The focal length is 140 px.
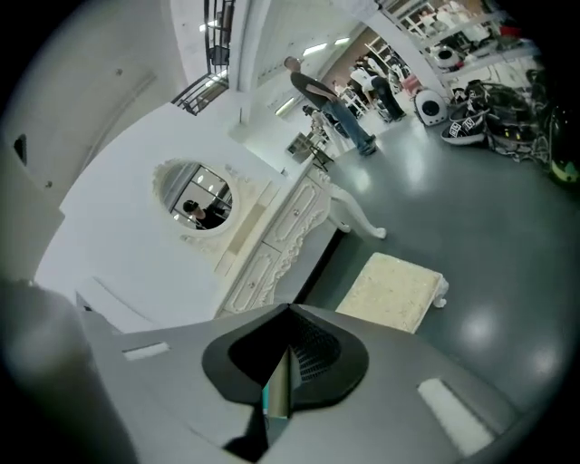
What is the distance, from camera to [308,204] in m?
0.675

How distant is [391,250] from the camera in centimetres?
81.5

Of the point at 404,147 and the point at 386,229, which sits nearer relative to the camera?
the point at 386,229

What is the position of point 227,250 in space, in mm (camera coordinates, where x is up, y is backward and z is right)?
(-101, -837, -408)

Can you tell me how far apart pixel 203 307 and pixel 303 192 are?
110.2 cm

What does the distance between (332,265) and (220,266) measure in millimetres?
917

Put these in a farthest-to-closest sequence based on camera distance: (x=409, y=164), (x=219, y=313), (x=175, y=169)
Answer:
(x=409, y=164), (x=175, y=169), (x=219, y=313)

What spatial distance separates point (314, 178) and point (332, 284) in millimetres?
853

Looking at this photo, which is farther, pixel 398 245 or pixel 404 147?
pixel 404 147

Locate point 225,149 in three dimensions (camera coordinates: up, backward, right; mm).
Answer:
(624, -853, -482)

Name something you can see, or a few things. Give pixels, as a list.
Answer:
- stool (391, 291)

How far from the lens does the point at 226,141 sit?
850 mm

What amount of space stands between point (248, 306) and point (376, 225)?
1.101 meters

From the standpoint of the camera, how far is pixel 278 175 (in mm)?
1010

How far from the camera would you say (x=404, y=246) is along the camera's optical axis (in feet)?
2.447

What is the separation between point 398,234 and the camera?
0.827 meters

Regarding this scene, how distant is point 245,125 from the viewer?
3067 millimetres

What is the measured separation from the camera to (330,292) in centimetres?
106.3
